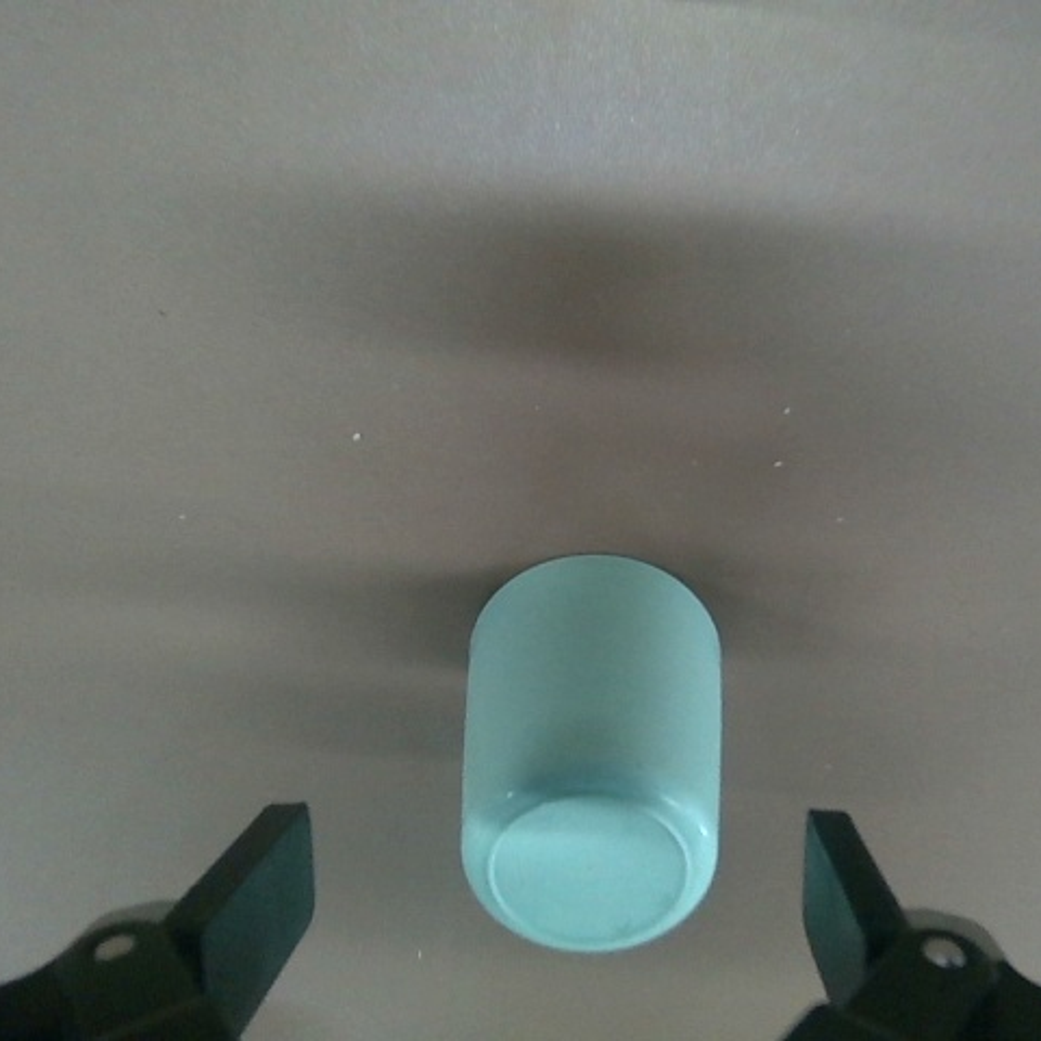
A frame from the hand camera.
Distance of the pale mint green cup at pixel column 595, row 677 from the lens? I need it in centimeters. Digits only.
20
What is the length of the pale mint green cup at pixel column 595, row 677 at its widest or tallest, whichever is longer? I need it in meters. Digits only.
0.10
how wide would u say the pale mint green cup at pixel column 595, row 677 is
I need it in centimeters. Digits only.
6
